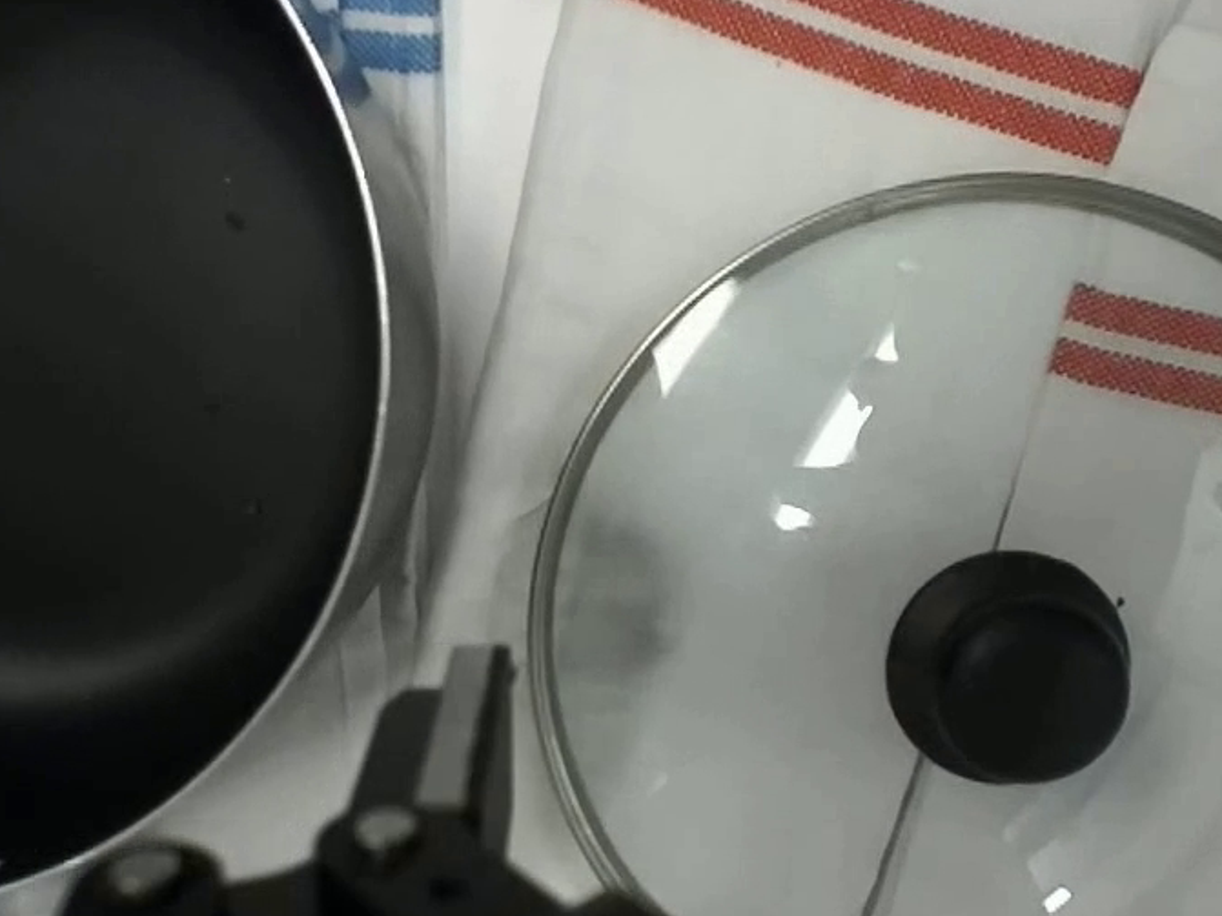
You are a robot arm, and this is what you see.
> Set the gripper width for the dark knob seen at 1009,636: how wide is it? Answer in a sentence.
The dark knob seen at 1009,636 has a width of 5.8 cm.
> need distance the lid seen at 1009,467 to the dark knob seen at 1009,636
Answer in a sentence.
Going straight from the lid seen at 1009,467 to the dark knob seen at 1009,636 covers 5.9 cm.
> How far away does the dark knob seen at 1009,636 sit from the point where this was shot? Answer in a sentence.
The estimated depth of the dark knob seen at 1009,636 from the camera is 33.0 cm.
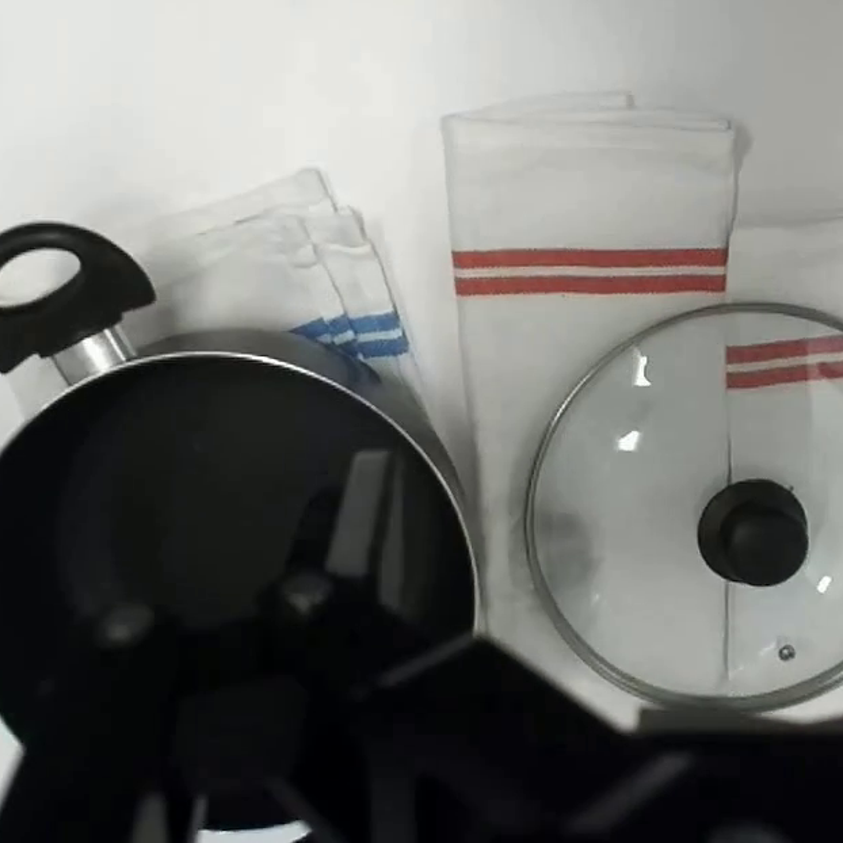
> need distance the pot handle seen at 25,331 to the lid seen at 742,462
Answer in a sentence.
Going straight from the pot handle seen at 25,331 to the lid seen at 742,462 covers 38.5 cm.
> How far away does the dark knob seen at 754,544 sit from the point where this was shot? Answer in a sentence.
The estimated depth of the dark knob seen at 754,544 from the camera is 54.0 cm.
